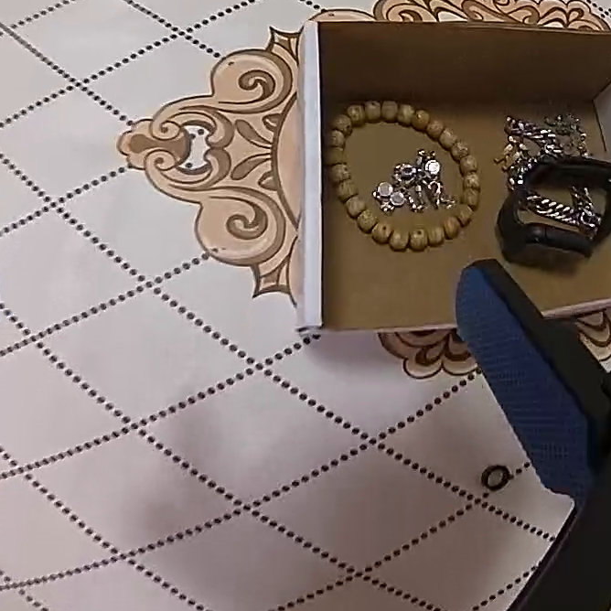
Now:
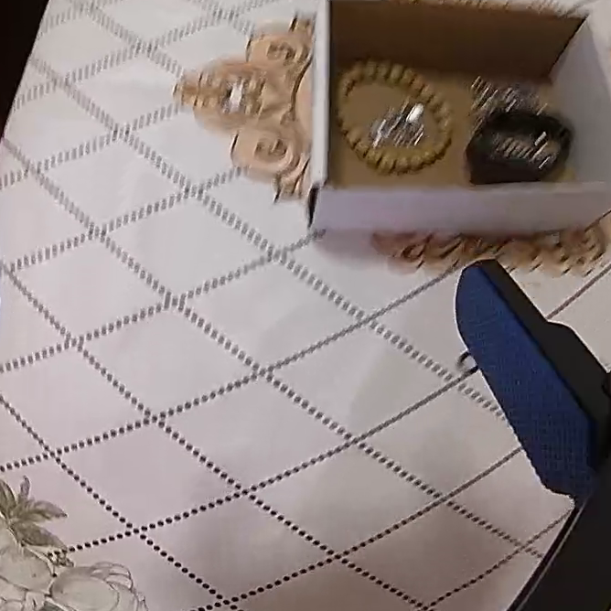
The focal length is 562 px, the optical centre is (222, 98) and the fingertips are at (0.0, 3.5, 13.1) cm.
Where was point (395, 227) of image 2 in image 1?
[409, 326]
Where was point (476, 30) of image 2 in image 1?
[507, 52]
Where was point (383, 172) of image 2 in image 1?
[395, 250]
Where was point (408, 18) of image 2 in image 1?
[421, 42]
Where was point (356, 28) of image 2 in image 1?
[354, 57]
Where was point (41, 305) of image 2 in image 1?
out of view
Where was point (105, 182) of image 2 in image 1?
[41, 273]
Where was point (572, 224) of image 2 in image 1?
out of view
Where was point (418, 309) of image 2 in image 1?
[433, 425]
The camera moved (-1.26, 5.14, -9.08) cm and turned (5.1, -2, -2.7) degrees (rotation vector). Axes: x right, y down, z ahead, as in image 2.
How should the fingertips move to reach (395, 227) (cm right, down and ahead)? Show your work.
In image 1: (409, 326)
Lens distortion: too large to triangulate
Estimated depth ~ 29.5 cm
Right of the camera ~ 9.5 cm
Down from the camera ~ 7.1 cm
Offset = (right, down, depth) - fingertips = (9.5, 7.1, 29.5) - (0.0, 3.5, 13.1) = (9.5, 3.6, 16.4) cm
Between the fingers? no
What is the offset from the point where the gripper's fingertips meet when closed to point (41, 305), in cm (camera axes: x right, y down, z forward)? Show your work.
In image 1: out of view, so can't triangulate
Estimated depth ~ 30.0 cm
Right of the camera ~ -10.6 cm
Down from the camera ~ 12.0 cm
Offset = (right, down, depth) - fingertips = (-10.6, 12.0, 30.0) - (0.0, 3.5, 13.1) = (-10.6, 8.5, 16.9) cm
Between the fingers? no
